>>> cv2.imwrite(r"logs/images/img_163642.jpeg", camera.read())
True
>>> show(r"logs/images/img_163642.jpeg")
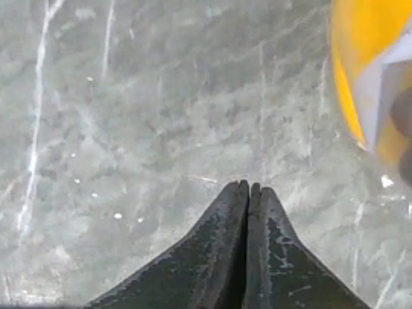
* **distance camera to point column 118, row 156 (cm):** 32.5
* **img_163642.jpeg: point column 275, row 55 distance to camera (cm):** 31.0
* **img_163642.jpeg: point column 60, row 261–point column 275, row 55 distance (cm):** 14.7
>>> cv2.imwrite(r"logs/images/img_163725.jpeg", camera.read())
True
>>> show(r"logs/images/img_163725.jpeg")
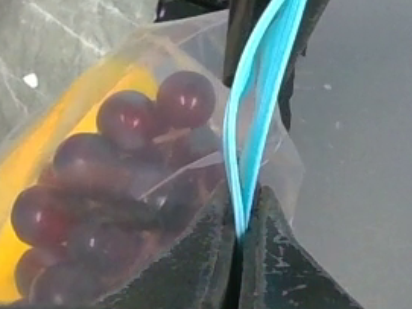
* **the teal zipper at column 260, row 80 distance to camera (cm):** 13.0
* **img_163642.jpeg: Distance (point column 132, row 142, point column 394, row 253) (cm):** 14.2
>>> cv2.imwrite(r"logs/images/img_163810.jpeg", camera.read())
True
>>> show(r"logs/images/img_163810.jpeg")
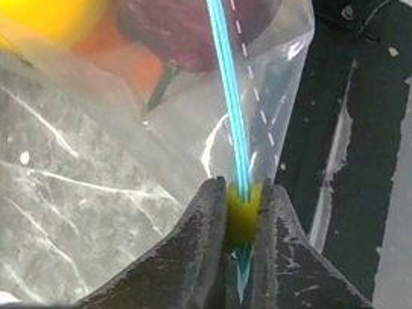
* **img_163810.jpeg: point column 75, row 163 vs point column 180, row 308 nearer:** point column 180, row 308
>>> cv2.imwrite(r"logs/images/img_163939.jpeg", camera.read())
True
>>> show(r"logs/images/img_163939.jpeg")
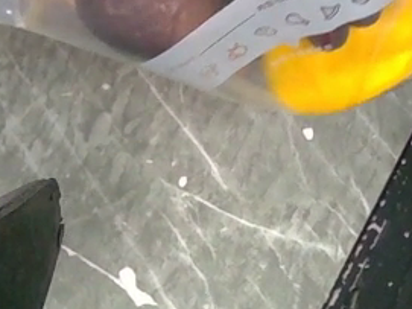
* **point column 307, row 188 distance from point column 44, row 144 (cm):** 19.7
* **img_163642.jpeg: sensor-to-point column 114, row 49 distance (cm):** 31.4
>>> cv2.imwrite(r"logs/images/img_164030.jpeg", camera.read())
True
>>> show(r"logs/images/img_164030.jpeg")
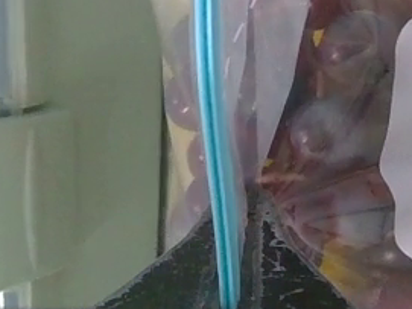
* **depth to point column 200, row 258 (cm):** 10.0
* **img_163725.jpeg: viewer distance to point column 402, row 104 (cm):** 55.0
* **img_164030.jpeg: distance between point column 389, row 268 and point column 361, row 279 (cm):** 0.8
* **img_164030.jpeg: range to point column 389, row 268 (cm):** 16.5
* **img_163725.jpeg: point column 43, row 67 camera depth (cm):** 45.8
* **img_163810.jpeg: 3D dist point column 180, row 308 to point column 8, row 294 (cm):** 35.2
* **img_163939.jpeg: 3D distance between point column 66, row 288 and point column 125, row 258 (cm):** 4.3
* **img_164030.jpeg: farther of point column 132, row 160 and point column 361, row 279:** point column 132, row 160
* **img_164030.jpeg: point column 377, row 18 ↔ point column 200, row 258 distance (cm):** 9.0
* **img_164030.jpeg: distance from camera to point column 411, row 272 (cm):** 16.4
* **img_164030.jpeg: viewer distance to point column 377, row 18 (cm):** 16.0
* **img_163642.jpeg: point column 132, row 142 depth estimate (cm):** 32.3
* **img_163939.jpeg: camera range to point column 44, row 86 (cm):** 50.6
